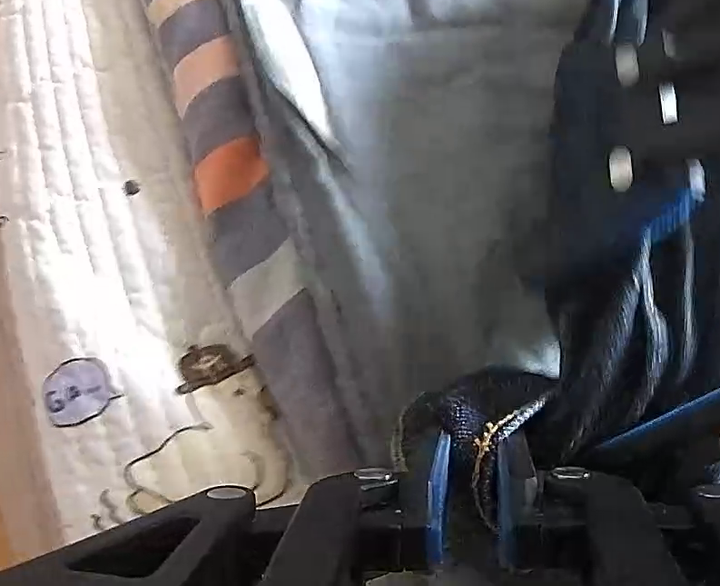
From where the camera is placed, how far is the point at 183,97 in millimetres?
238

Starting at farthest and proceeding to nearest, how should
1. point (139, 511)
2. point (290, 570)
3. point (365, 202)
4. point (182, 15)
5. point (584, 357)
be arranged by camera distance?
1. point (182, 15)
2. point (365, 202)
3. point (139, 511)
4. point (584, 357)
5. point (290, 570)

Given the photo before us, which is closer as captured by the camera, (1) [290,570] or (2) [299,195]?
(1) [290,570]

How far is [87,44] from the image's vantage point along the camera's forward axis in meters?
0.260

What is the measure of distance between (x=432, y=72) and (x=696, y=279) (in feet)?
0.456

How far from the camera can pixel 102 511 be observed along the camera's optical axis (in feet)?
0.579

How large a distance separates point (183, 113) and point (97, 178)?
0.128 feet

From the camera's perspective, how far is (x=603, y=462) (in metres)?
0.145

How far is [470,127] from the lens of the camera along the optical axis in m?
0.239

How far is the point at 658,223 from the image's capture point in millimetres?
147

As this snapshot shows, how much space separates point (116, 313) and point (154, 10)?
5.20 inches

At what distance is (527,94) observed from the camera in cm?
25.5

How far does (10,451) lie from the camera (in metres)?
0.200

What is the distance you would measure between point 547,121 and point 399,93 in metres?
0.059

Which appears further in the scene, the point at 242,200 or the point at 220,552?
the point at 242,200

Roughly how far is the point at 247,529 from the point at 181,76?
0.194m

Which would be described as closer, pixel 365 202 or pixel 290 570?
pixel 290 570

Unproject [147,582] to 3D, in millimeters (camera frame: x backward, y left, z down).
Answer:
(-70, 25, 32)

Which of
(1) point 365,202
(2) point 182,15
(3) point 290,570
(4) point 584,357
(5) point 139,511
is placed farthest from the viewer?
(2) point 182,15

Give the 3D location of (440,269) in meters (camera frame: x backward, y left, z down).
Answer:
(-0.206, -0.024, -0.007)

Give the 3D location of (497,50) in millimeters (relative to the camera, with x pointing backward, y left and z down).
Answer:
(-266, -55, -101)

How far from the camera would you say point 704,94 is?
133mm

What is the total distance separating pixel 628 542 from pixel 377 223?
143mm
